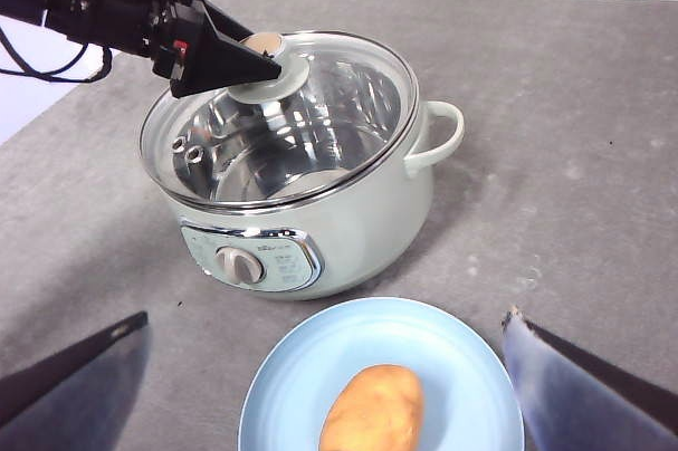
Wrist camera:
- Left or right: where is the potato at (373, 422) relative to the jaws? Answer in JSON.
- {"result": "right"}
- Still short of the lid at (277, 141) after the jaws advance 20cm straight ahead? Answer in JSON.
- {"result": true}
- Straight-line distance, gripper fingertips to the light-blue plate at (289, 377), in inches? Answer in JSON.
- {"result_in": 11.5}
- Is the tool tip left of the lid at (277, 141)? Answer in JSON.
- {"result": false}
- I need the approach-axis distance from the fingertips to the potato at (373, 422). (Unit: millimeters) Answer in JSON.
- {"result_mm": 139}
